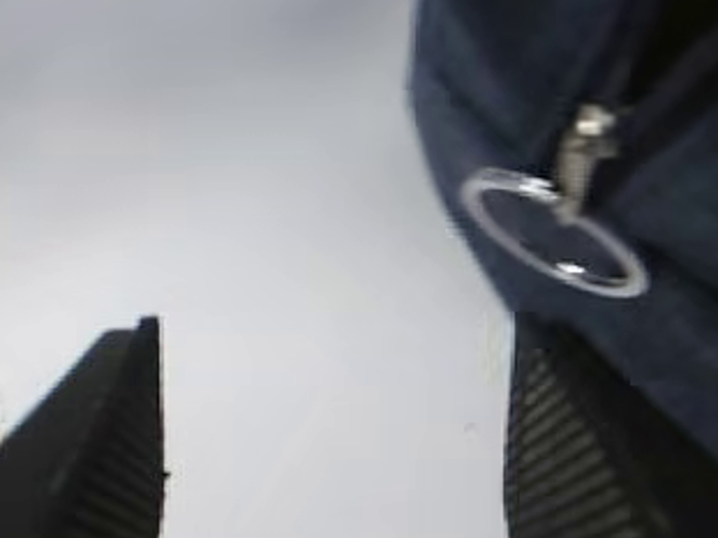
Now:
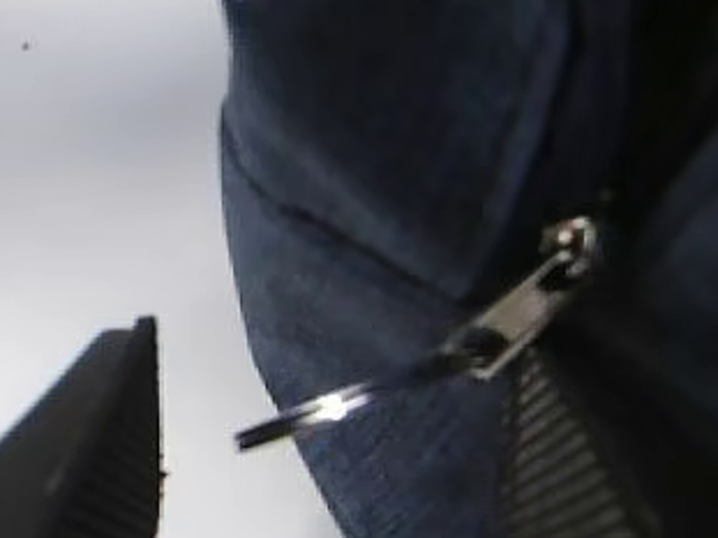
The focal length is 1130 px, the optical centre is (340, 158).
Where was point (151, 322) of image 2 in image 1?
on the gripper
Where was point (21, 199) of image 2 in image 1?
[243, 79]
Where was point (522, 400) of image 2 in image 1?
on the gripper
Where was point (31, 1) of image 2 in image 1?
out of view
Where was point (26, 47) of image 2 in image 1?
out of view
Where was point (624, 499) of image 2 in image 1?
on the gripper
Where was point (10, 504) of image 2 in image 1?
on the gripper
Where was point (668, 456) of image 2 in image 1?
on the gripper
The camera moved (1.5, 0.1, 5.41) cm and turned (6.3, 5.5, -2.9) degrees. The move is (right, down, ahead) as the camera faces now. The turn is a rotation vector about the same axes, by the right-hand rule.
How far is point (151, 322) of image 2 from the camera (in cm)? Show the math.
Match in image 1: it moves with the camera, so can't triangulate
Estimated depth ≈ 12.7 cm
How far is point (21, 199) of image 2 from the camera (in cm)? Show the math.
Match in image 1: (243, 79)
Lens distortion: small
With the camera's turn undone = (243, 79) rotated by (-6.3, -5.5, 2.9) degrees = (134, 196)
Disparity in x = 134 - 21 = 113 px
Pixels from centre = 134 - 340 = -206 px
Depth = (focal length * move right - pixels from centre * move ahead) / disparity = (1130 * 1.5 - (-206) * 5.41) / 113 = (1695 - (-1114.46)) / 113 = 2809.46 / 113 = 24.9 cm
